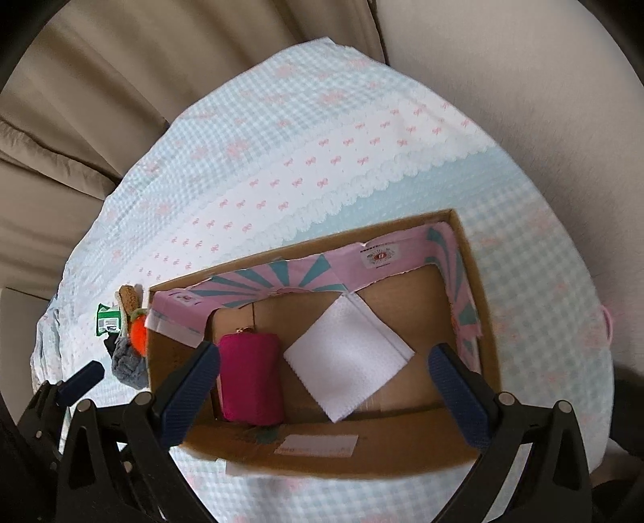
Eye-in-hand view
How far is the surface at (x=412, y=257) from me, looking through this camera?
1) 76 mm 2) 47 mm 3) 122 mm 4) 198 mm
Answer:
4
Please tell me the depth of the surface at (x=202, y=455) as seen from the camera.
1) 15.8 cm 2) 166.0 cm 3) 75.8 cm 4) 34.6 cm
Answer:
1
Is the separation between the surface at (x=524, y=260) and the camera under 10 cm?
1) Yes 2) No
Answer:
2
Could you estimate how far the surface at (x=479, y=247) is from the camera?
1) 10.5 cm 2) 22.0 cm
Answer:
2
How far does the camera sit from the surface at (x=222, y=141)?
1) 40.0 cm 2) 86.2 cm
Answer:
1
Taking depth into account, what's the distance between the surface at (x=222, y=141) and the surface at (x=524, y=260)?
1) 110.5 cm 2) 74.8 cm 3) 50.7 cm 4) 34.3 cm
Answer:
3
